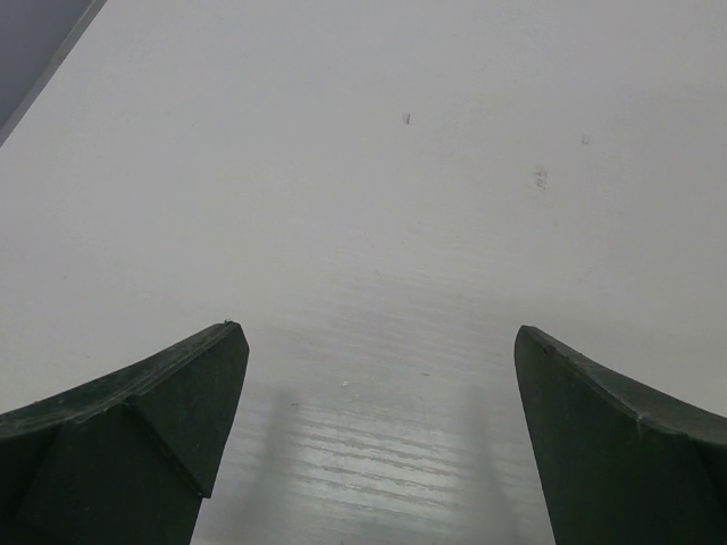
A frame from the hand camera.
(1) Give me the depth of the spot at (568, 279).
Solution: 0.211 meters
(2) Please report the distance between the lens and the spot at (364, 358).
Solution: 0.198 meters
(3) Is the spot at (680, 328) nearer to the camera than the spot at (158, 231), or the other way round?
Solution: the spot at (680, 328)
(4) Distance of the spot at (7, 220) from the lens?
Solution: 0.237 meters
